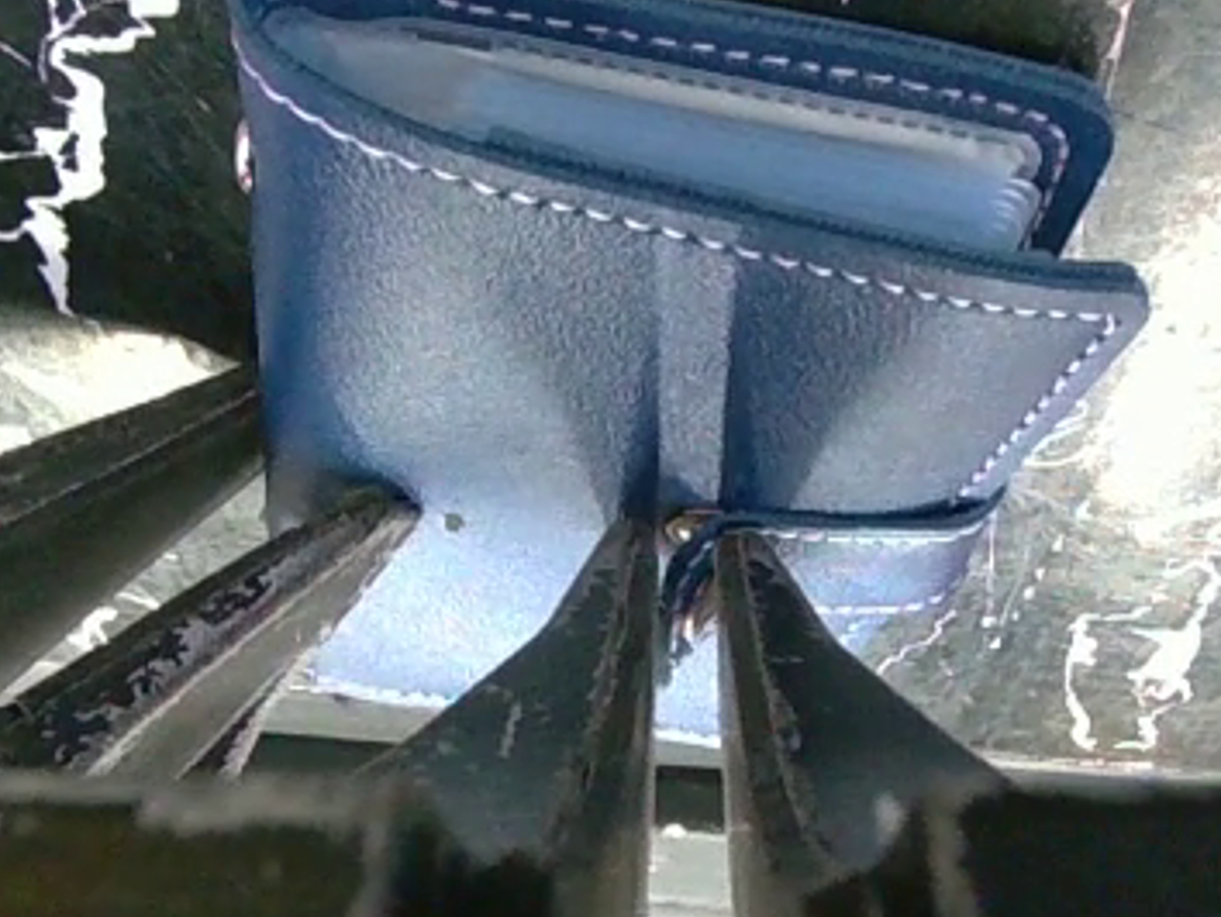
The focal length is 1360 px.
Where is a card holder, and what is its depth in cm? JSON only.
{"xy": [543, 325], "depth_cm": 11.9}
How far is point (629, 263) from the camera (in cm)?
11.0
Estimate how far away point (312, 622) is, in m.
0.143
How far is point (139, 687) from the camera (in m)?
0.122
